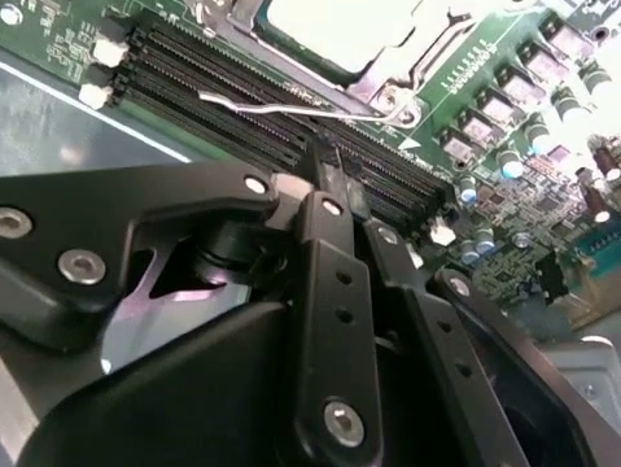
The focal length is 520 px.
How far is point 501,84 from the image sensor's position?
18.0 cm

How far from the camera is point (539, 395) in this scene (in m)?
0.098

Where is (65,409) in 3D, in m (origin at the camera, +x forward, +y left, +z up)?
(0.057, 0.028, -0.020)

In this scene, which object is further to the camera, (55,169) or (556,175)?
(556,175)

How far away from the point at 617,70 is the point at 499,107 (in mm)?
40

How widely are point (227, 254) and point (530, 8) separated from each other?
0.131 metres

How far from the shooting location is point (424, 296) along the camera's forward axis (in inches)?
3.97

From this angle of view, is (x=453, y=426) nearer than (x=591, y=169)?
Yes

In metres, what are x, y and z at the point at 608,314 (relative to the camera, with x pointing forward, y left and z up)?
(0.221, -0.124, -0.034)

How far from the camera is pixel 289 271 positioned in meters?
0.102

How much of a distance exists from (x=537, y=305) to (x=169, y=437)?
231 mm

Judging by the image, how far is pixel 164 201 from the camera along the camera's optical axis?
91 mm

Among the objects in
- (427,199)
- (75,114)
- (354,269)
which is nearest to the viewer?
(354,269)

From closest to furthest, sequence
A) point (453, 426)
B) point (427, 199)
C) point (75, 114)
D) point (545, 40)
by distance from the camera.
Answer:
point (453, 426), point (545, 40), point (75, 114), point (427, 199)

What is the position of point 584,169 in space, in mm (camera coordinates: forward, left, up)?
(206, -108, 26)

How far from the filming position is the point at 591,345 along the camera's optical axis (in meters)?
0.215

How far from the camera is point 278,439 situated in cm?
6.4

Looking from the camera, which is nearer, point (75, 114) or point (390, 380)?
point (390, 380)

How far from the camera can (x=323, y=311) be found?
0.080 meters

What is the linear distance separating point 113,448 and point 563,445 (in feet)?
0.240

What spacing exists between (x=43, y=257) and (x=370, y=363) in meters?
0.048

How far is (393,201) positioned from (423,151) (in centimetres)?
2.7

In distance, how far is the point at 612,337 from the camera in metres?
0.216
